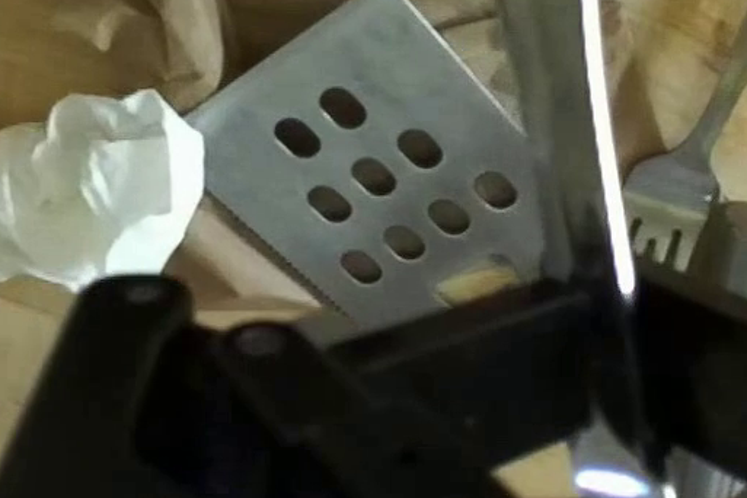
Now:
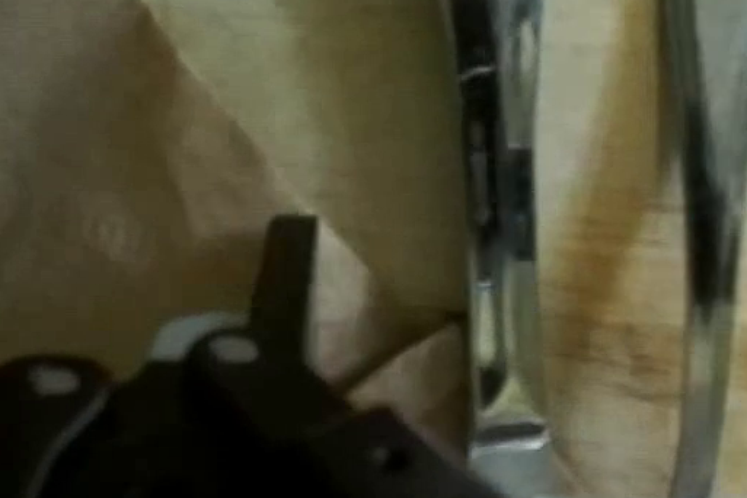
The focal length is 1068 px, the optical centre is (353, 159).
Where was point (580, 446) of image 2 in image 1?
[661, 87]
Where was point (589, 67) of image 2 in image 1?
out of view
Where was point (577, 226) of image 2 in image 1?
out of view
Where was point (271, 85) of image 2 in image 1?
out of view
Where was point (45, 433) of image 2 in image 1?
on the gripper
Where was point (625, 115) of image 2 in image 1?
out of view
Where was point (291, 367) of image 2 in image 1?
on the gripper
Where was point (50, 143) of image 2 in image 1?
out of view
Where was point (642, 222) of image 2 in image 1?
out of view
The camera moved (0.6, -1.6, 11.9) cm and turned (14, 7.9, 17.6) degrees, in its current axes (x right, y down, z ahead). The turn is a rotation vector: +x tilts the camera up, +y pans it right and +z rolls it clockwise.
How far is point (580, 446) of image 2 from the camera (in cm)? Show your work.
Same point in image 1: (661, 87)
Lens distortion: small
Corrected for the turn = (661, 87) rotated by (-14, -7.9, -17.6) degrees = (514, 278)
Parallax in y = 278 - 446 = -168 px
Pixels from centre = 278 - 159 = 119 px
Depth = (focal length * move down - pixels from centre * move ahead) / parallax = (1068 * (-1.6) - 119 * 11.9) / (-168) = (-1708.8 - 1416.1) / (-168) = -3124.9 / (-168) = 18.6 cm
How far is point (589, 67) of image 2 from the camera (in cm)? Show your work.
Same point in image 1: out of view, so can't triangulate
Depth by eye: about 17.2 cm
